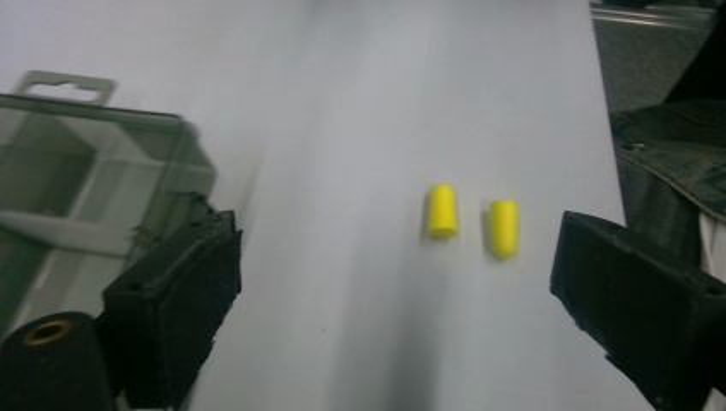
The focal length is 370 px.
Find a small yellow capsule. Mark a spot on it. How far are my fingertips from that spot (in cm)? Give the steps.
Where the fingertips would meet: pixel (394, 230), depth ≈ 11.4 cm
Small yellow capsule: pixel (502, 209), depth ≈ 16.4 cm
Ahead = object depth - fingertip depth = 16.4 - 11.4 = 5.0 cm
Right of the fingertips ≈ 5.2 cm
Down from the fingertips ≈ -0.6 cm
Straight-line distance = √(ahead² + right² + down²) = √(5.0² + 5.2² + (-0.6)²) = 7.2 cm
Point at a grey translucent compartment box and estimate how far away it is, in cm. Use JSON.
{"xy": [107, 170], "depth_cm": 18.2}
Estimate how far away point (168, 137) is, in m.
0.158
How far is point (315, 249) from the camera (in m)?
0.170
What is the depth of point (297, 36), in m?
0.223
